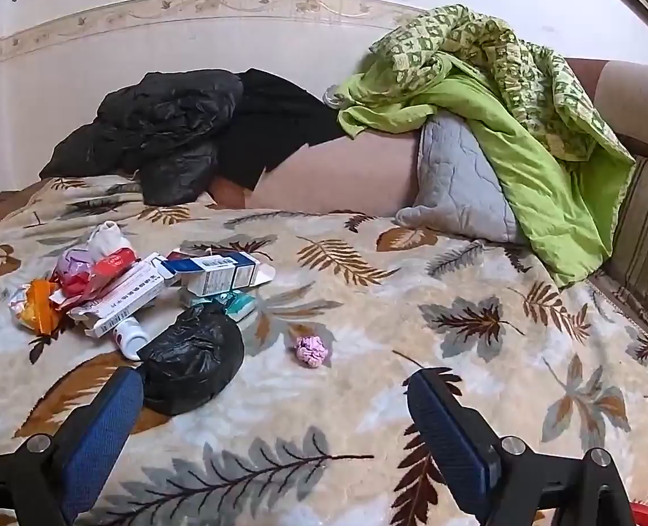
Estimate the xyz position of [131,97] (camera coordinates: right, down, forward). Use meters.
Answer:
(-0.462, -0.419, 0.707)

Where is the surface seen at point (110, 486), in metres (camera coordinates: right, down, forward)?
(-0.136, 0.150, 0.165)

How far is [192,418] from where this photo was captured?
0.775 ft

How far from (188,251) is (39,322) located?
272 mm

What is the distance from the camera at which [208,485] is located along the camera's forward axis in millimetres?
188

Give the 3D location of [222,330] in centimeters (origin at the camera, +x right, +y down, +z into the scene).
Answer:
(-7.8, 5.2, 26.0)

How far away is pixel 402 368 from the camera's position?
0.326m

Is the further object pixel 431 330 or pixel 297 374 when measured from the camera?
pixel 431 330

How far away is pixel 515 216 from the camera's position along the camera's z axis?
0.652 m

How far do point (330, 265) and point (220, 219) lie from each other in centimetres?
27.0

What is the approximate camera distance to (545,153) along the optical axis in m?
0.649

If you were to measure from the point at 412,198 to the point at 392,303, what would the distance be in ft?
1.480

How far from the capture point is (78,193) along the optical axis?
61.8cm

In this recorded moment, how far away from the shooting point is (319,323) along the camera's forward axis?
382mm

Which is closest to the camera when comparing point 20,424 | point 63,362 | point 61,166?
point 20,424

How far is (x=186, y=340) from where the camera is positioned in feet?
0.783

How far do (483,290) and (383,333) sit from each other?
0.716 feet

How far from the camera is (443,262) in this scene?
0.578m

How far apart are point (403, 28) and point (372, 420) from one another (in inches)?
35.06

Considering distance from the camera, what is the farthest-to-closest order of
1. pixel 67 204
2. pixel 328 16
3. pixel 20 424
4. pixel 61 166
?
pixel 328 16 > pixel 61 166 > pixel 67 204 > pixel 20 424

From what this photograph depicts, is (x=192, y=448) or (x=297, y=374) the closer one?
(x=192, y=448)

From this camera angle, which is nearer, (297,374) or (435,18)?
(297,374)

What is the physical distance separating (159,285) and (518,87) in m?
0.885
